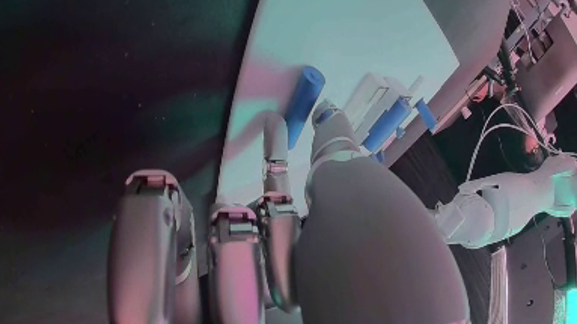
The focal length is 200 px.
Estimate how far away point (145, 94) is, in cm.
6.6
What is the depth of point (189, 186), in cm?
13.0
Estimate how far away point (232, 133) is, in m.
0.116
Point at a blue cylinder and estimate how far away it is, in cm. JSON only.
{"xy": [392, 116], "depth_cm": 18.7}
